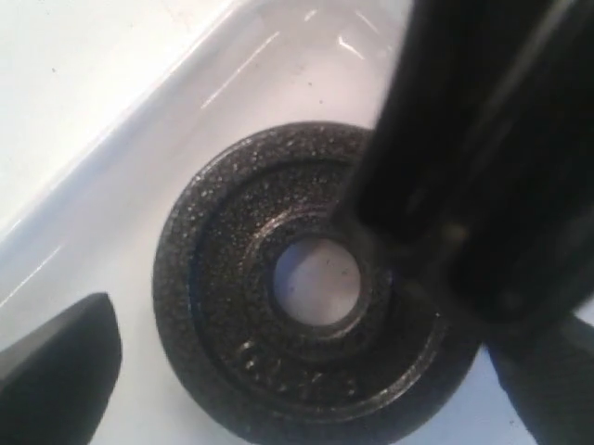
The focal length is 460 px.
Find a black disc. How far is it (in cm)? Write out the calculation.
Location: (362, 379)
Edges: (173, 365), (377, 260)
Size in the image = √((377 - 173)² + (365 - 260)²) = 229 px
Physical size ≈ 5.9 cm
Depth = focal length × physical size / size in the image = 460 × 5.9 / 229 = 11.9 cm
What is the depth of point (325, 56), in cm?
14.5
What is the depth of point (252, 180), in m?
0.12
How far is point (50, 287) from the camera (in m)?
0.14
